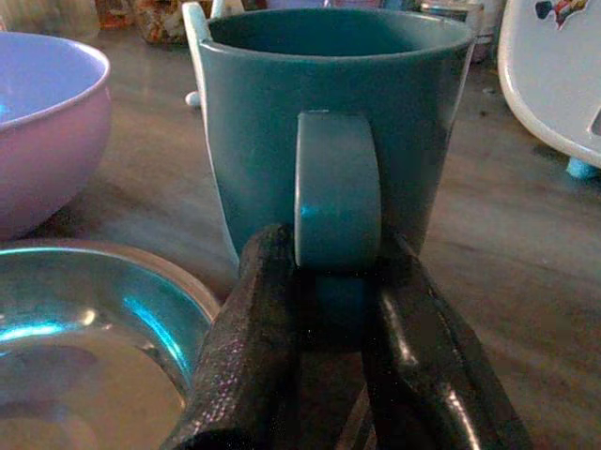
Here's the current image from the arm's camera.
i need the depth for the point at (337, 332)
Options: 3.6 centimetres | 7.6 centimetres
7.6 centimetres

i need the depth for the teal ceramic mug at (337, 122)
Options: 8.2 centimetres | 5.4 centimetres | 12.4 centimetres | 3.6 centimetres
8.2 centimetres

i need the depth for the point at (595, 134)
Options: 10.2 centimetres | 22.2 centimetres
22.2 centimetres

